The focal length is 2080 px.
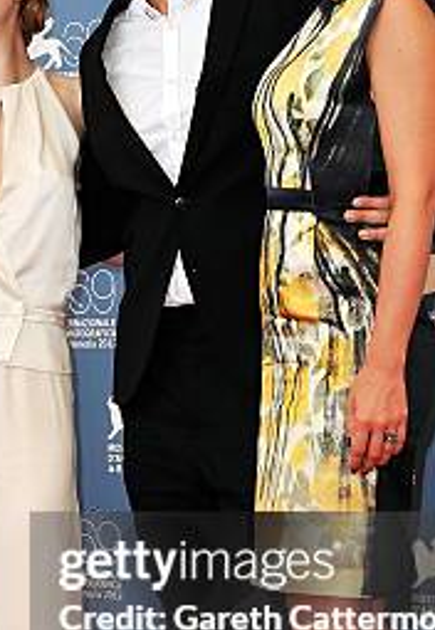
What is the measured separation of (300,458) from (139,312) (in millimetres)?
422

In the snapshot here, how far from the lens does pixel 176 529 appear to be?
3.12 m

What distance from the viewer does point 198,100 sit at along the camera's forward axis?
301 centimetres

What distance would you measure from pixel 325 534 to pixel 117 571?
5.09 ft

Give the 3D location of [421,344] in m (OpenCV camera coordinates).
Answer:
(0.27, 0.04, 2.79)

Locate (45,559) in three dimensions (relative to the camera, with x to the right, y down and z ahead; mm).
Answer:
(-261, 372, 3147)

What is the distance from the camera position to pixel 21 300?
124 inches

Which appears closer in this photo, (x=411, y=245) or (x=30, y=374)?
(x=411, y=245)

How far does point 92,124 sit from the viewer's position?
3.14m

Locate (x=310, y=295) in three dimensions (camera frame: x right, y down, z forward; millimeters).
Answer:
(122, -26, 2748)

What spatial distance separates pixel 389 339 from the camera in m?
2.66

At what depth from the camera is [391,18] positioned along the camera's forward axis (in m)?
2.70

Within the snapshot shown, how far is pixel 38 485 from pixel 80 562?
154 mm

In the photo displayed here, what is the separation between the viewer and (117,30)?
10.5 ft

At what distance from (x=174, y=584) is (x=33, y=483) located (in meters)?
0.29

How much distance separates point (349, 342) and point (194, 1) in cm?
65

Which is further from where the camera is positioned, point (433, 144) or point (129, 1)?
point (129, 1)

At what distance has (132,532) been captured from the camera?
423cm

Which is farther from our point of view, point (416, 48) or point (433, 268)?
point (433, 268)

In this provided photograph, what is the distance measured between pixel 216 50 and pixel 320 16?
0.27m

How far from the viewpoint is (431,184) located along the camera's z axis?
105 inches
